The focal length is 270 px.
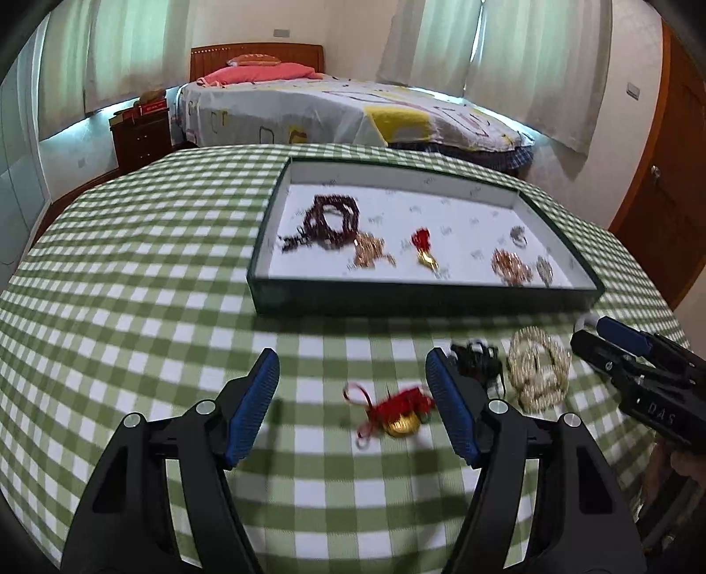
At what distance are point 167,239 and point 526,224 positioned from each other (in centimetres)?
44.4

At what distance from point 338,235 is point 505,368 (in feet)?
0.559

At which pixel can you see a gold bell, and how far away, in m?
(397, 411), 0.126 m

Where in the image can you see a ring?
(519,234)

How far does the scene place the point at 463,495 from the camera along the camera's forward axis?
0.102 meters

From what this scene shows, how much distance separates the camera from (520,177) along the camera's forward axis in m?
1.447

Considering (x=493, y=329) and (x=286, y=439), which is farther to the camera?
(x=493, y=329)

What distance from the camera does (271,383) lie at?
104mm

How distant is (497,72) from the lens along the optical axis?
112.8cm

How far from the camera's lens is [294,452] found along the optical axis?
115 mm

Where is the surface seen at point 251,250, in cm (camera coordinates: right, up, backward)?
(-8.7, 2.9, -21.9)

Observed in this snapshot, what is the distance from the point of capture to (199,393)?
0.128 m

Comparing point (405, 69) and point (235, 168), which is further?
point (405, 69)

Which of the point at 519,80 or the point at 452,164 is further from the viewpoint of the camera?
the point at 519,80

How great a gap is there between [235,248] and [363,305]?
4.99 inches

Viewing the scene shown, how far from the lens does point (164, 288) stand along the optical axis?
6.91 inches

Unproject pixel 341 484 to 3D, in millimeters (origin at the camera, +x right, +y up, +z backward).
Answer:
(-6, -96, -106)

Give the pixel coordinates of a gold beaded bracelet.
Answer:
(536, 369)

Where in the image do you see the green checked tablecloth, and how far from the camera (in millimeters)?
[133,309], 156 millimeters

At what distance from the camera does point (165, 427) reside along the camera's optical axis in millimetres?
62

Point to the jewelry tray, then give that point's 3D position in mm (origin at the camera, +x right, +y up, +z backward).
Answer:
(424, 300), at (45, -10, -171)

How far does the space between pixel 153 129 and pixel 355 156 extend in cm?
188.2

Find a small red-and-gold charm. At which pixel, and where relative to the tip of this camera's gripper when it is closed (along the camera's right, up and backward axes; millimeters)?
(424, 247), offset (64, 68, -107)
